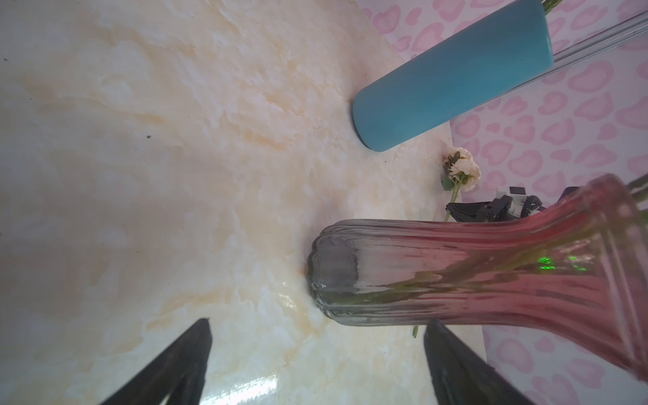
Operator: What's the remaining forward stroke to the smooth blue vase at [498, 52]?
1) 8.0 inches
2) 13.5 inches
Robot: 1) 8.0 inches
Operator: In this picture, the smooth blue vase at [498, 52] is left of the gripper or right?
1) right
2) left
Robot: 1) right
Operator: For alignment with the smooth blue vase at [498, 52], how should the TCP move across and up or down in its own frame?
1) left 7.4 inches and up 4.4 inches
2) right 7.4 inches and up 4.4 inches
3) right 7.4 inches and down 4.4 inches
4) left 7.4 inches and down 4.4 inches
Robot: 2) right 7.4 inches and up 4.4 inches
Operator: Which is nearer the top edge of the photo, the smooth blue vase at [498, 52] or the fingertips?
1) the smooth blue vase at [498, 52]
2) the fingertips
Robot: 1) the smooth blue vase at [498, 52]
